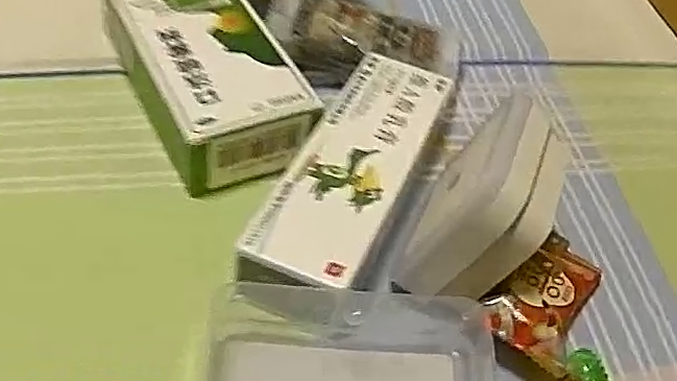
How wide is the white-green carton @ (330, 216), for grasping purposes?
About 1.6in.
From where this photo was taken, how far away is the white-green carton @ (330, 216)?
It's about 10.2in away.
